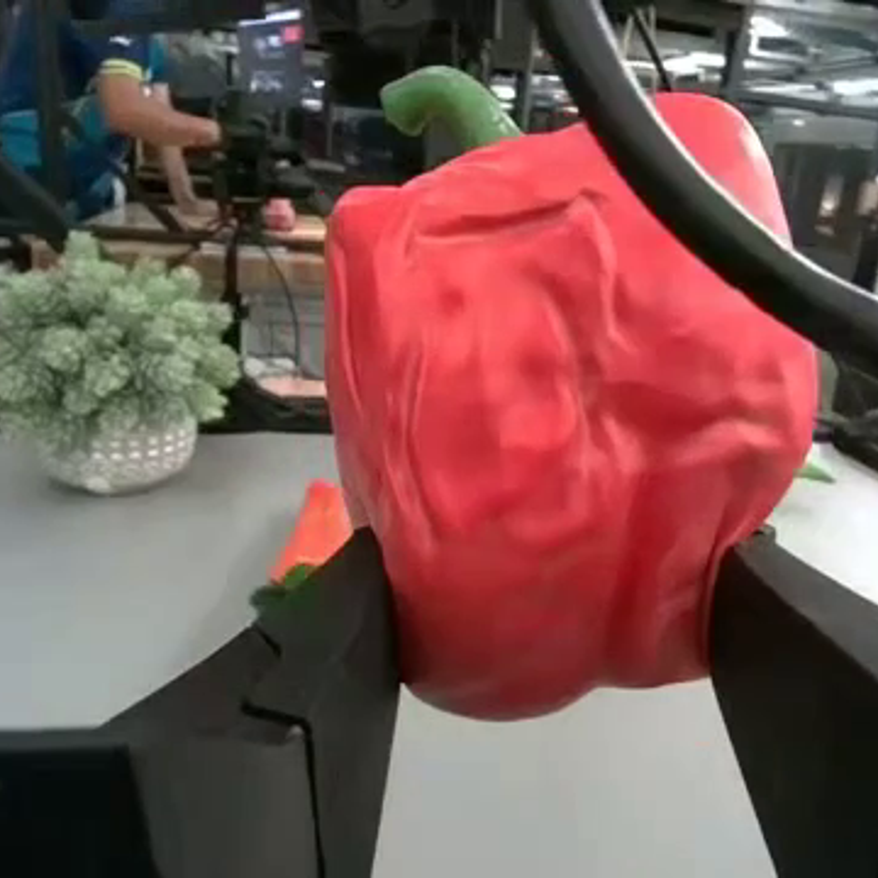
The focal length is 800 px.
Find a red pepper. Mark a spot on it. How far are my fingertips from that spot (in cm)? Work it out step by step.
Where the fingertips would meet: pixel (573, 566), depth ≈ 10.9 cm
Red pepper: pixel (574, 391), depth ≈ 8.2 cm
Forward = object depth − fingertip depth = 8.2 − 10.9 = -2.7 cm
Right of the fingertips ≈ -0.3 cm
Down from the fingertips ≈ -2.3 cm
Distance = √(forward² + right² + down²) = √((-2.7)² + (-0.3)² + (-2.3)²) = 3.6 cm
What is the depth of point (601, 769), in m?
0.298
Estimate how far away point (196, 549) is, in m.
0.426
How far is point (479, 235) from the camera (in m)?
0.084
